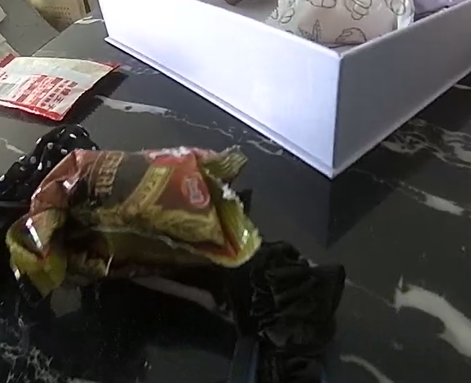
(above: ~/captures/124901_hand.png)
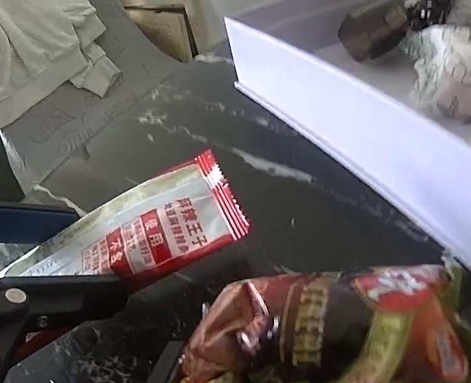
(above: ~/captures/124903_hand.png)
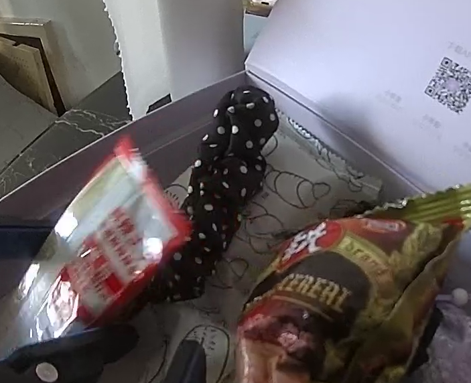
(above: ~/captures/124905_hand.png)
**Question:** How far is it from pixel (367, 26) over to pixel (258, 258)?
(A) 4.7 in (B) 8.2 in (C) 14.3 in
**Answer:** A

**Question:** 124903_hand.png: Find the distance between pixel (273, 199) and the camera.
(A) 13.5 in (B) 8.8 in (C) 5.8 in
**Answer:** B

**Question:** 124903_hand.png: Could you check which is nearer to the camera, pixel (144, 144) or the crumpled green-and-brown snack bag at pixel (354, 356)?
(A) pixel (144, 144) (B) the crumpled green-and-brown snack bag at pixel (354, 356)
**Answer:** B

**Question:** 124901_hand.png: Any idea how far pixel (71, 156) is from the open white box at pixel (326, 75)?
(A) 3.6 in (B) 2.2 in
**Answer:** A

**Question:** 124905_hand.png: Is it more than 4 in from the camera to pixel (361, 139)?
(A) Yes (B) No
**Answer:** A

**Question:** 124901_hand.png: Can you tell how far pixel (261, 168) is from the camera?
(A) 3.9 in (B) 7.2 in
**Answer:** B

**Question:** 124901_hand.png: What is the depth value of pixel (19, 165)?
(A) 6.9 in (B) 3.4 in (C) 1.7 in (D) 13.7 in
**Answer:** A

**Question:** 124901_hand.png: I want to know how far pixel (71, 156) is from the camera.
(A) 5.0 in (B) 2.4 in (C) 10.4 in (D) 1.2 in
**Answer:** A

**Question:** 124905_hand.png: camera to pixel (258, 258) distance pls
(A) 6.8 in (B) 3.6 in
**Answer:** A

